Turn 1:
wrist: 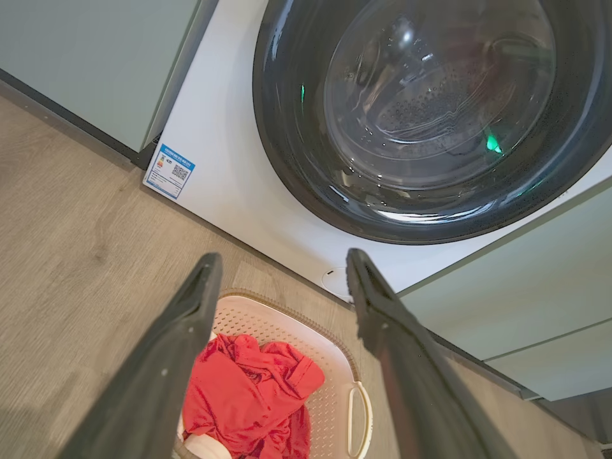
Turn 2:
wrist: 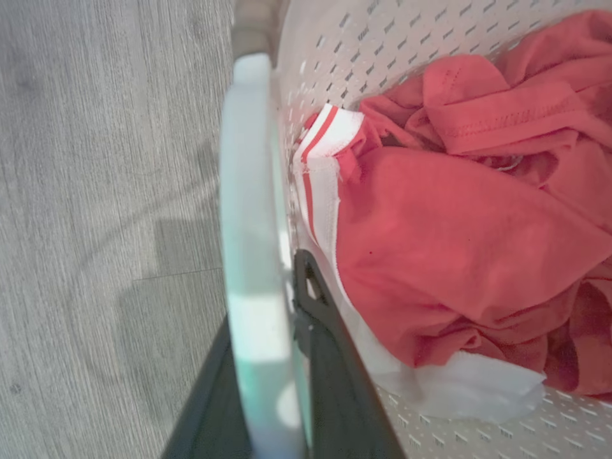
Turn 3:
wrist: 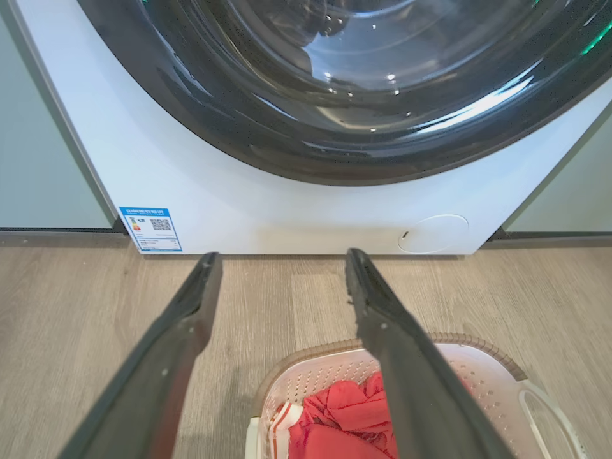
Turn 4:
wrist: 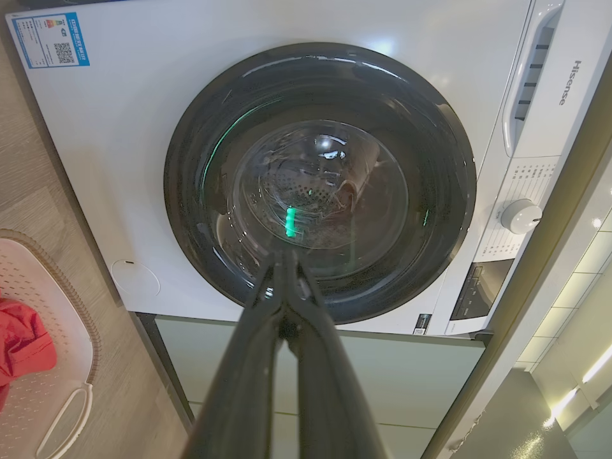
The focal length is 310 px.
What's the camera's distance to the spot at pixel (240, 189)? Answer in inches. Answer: It's roughly 20.5 inches from the lens.
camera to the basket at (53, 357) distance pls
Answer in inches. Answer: I'd say 17.7 inches.
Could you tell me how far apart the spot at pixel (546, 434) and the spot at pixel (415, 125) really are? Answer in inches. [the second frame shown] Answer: About 7.1 inches apart.
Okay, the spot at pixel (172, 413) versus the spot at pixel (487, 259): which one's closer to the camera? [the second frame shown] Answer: The spot at pixel (487, 259) is the nearer one.
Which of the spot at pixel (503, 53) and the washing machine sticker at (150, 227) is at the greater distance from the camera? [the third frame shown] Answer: The washing machine sticker at (150, 227) is farther.
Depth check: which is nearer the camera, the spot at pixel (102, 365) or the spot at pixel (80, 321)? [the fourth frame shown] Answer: Closer: the spot at pixel (80, 321)
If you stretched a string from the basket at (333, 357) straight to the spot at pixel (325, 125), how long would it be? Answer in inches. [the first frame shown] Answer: approx 15.4 inches
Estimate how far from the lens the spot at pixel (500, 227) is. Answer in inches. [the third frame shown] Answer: The spot at pixel (500, 227) sits about 22.4 inches away.
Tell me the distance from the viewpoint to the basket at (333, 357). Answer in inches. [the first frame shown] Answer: It's roughly 21.8 inches from the lens.
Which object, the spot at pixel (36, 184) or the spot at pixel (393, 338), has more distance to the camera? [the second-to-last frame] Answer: My answer is the spot at pixel (36, 184).
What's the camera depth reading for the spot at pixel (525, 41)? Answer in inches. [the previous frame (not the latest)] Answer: 10.6 inches from the camera.
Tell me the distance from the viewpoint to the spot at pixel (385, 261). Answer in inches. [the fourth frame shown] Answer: Somewhere near 22.3 inches.
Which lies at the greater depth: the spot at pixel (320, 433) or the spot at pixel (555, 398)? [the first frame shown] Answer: The spot at pixel (555, 398) is farther.
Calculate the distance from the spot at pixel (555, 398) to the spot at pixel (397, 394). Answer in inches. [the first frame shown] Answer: I'd say 59.0 inches.
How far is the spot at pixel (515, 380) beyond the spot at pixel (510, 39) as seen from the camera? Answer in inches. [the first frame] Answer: It's 26.6 inches deeper.
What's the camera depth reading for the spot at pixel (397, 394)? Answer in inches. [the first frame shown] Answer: Roughly 2.8 inches from the viewpoint.
